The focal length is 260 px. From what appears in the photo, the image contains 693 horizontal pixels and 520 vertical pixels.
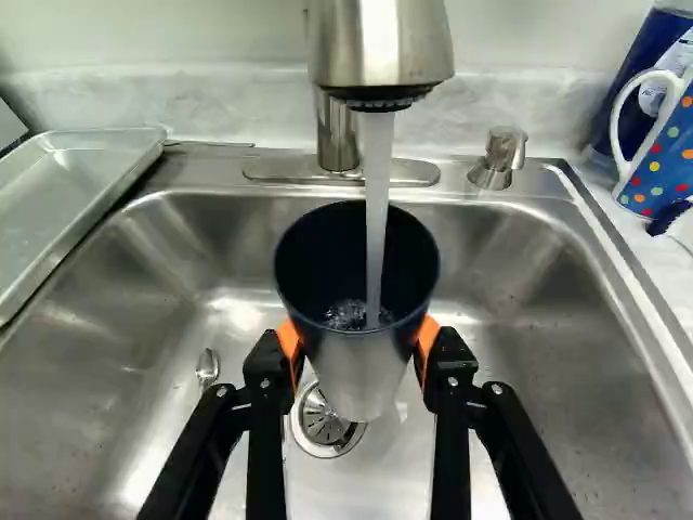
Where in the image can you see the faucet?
(334,53)

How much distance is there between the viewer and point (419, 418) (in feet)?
1.20

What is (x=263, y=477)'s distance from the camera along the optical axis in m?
0.09

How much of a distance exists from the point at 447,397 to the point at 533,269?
281 millimetres

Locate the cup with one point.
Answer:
(352, 375)

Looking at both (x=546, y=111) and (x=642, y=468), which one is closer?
(x=642, y=468)

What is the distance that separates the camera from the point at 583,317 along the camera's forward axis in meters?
0.26

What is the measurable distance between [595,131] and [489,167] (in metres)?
0.16

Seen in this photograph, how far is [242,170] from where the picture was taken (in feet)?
1.15

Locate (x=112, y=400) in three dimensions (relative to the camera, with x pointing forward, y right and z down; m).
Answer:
(0.305, -0.298, 0.155)

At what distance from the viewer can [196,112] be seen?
0.37 m

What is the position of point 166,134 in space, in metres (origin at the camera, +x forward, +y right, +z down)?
(0.361, -0.273, -0.196)

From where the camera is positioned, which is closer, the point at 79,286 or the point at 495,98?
the point at 79,286

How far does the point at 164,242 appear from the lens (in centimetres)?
35.2

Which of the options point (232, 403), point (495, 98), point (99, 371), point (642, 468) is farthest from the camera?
point (495, 98)

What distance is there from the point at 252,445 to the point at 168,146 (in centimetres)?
45.9

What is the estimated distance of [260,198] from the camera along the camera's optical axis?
1.086 ft

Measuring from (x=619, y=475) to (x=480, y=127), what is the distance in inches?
15.96

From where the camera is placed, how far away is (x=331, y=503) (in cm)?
31.4
